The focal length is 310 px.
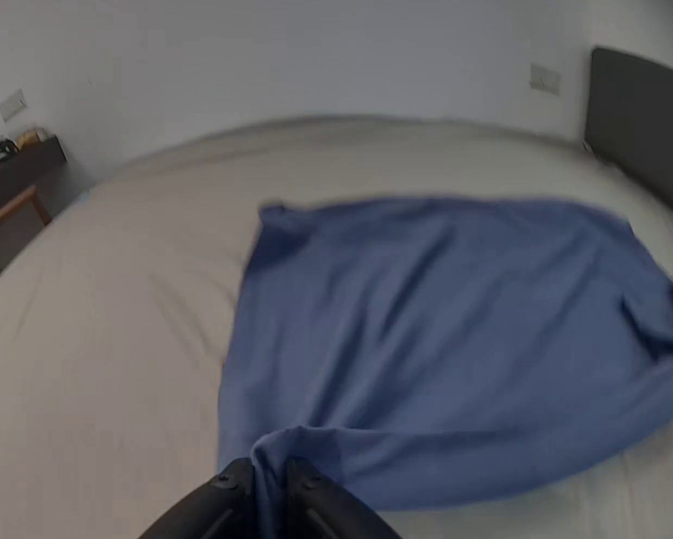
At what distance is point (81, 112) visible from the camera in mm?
881

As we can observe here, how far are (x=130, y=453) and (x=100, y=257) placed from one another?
1.223 feet

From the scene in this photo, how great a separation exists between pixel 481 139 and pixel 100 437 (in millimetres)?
1075

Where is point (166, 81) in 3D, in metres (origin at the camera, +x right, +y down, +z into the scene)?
(-0.565, -0.727, 0.900)

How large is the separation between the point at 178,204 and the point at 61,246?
286 millimetres

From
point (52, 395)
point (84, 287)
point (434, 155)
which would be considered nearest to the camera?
point (52, 395)

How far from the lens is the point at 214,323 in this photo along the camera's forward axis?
11.06 inches

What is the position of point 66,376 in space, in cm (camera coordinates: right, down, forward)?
(-27.7, 10.1, 22.0)

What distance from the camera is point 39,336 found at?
0.27m

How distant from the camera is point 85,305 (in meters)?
0.31

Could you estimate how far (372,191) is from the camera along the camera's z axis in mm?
515

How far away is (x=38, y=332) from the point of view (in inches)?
10.68

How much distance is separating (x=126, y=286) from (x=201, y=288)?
118 mm

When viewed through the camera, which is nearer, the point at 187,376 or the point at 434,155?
the point at 187,376

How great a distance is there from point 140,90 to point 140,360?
3.775ft

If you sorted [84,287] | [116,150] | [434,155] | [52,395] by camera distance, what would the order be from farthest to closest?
1. [116,150]
2. [434,155]
3. [84,287]
4. [52,395]

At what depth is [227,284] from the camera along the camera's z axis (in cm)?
32.7

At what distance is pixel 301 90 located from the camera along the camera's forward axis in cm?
99.7

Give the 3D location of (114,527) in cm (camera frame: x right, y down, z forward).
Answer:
(-14.5, 17.4, 11.8)

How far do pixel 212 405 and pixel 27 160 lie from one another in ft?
4.00

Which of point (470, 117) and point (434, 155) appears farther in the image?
point (470, 117)

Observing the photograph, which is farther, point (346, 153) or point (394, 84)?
point (394, 84)

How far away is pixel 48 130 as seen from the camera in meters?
0.86
